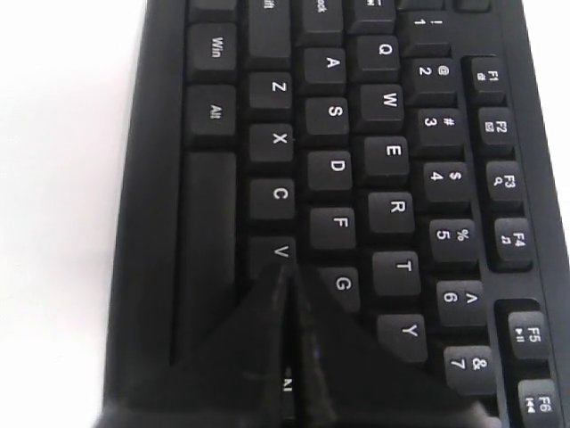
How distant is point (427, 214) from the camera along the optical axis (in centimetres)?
14.3

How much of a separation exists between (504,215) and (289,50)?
0.298ft

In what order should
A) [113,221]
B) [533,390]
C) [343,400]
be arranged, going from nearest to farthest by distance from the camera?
1. [343,400]
2. [533,390]
3. [113,221]

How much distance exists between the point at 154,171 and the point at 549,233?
13.0cm

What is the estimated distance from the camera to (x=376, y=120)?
148mm

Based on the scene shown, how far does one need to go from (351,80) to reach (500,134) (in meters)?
0.053

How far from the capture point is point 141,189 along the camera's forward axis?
144 mm

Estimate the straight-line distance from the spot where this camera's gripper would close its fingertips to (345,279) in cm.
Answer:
2.4

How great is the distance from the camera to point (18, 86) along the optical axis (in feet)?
0.535

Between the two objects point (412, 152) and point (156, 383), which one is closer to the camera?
point (156, 383)

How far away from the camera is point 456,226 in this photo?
0.458 ft

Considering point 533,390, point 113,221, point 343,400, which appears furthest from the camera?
point 113,221

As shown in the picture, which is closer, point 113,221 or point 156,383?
point 156,383

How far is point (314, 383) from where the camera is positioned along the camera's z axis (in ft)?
0.203

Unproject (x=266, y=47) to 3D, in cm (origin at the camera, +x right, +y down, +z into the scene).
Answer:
(-0.6, -5.2, 15.4)

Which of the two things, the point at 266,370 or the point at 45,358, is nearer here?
the point at 266,370

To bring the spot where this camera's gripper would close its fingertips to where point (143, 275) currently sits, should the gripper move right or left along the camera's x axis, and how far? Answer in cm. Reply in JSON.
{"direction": "left", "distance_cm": 4.5}

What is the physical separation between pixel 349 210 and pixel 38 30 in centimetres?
13.6

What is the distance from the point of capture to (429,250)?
0.138 m

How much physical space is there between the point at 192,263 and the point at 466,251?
0.279ft

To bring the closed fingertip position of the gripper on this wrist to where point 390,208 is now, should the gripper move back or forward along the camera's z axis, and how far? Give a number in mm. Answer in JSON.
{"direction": "forward", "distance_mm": 21}

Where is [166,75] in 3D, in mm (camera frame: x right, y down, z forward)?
(-41, -42, 154)

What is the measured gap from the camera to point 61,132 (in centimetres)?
15.9

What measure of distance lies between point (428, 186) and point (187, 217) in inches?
3.08

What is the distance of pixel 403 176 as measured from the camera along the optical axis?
0.472ft

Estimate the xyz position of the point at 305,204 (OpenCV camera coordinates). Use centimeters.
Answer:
(0.7, 0.3, 14.2)

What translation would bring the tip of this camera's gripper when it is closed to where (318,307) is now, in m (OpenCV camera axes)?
(0.005, -0.011, -0.030)
